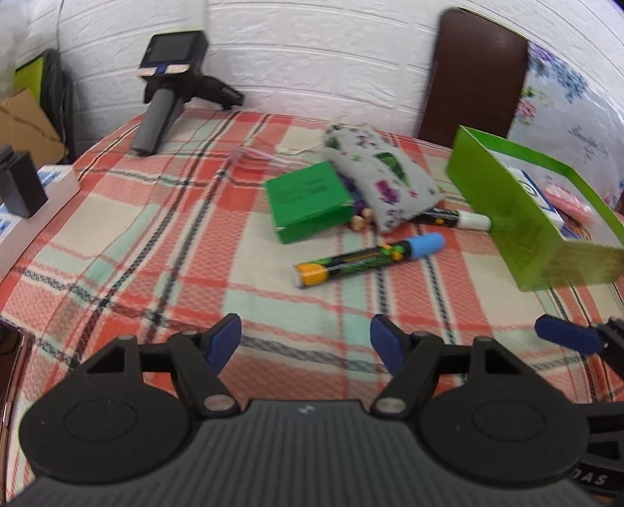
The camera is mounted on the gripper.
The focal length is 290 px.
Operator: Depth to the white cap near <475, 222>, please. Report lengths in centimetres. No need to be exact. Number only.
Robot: 25
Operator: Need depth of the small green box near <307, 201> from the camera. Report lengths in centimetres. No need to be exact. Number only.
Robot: 21
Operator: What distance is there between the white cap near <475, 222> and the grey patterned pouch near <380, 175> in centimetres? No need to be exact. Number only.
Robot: 11
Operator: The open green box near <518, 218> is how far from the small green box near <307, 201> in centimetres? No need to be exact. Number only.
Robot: 19
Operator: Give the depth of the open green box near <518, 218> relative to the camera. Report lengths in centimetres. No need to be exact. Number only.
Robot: 21
